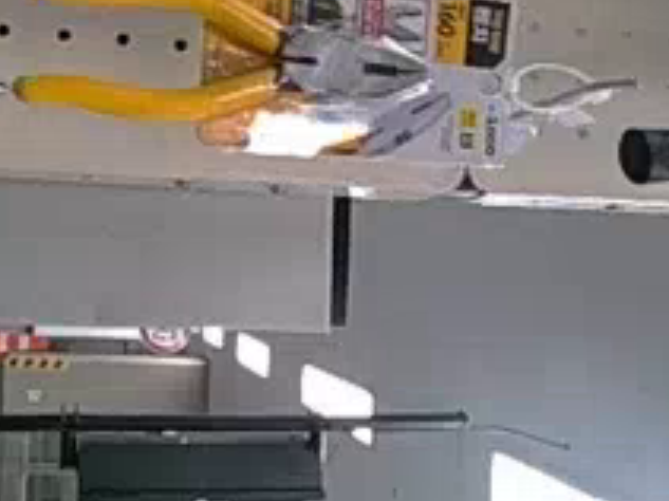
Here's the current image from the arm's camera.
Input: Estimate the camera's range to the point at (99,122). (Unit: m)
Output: around 0.32m
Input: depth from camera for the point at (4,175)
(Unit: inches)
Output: around 12in
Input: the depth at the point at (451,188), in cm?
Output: around 38cm
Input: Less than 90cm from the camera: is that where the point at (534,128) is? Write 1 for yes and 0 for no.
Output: 1
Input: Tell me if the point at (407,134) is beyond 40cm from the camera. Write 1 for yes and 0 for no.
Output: 0
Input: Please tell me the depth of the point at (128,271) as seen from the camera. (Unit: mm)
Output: around 347mm
